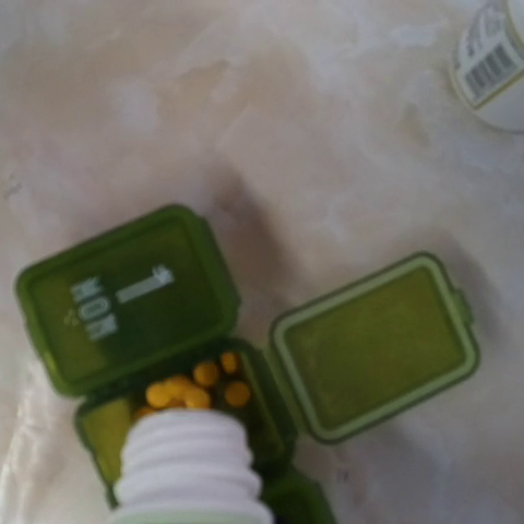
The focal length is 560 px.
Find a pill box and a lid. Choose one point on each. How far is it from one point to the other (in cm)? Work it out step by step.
Pill box: pixel (134, 306), depth ≈ 10.8 cm
Lid: pixel (383, 343), depth ≈ 11.0 cm
Offset in the image plane ≈ 5.1 cm
Depth offset = 11.0 - 10.8 = 0.2 cm
Distance = √(offset in the image plane² + depth offset²) = √(5.1² + 0.2²) = 5.1 cm
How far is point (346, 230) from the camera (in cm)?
13.5
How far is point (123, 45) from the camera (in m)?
0.143
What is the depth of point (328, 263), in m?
0.134
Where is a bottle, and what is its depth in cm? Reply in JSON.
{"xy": [492, 64], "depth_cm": 11.7}
